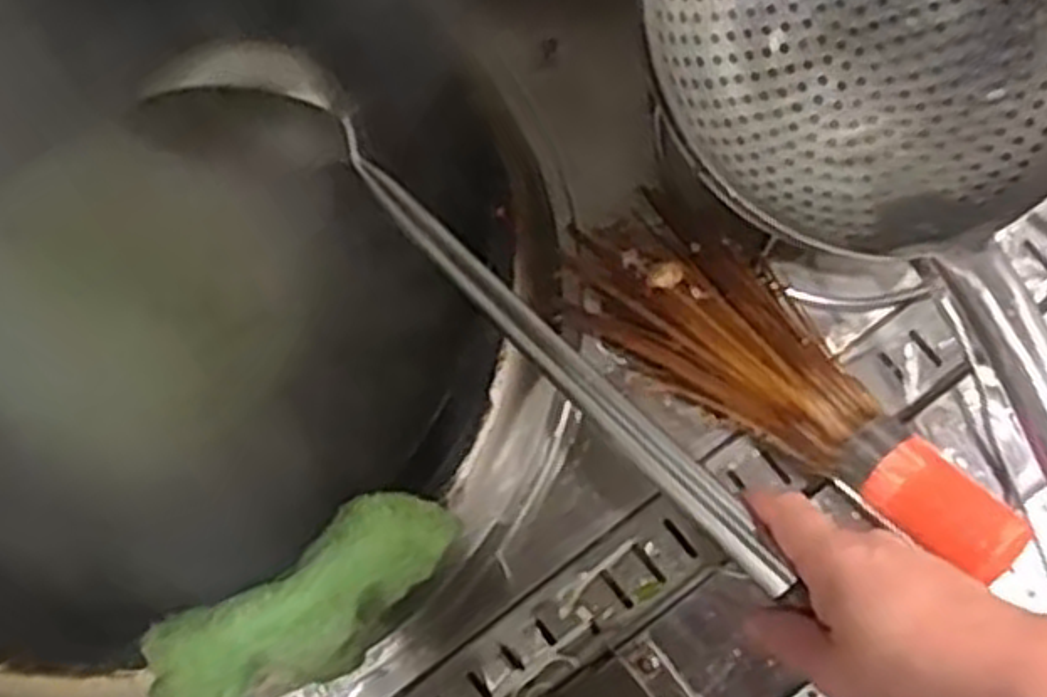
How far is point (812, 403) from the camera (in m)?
0.62
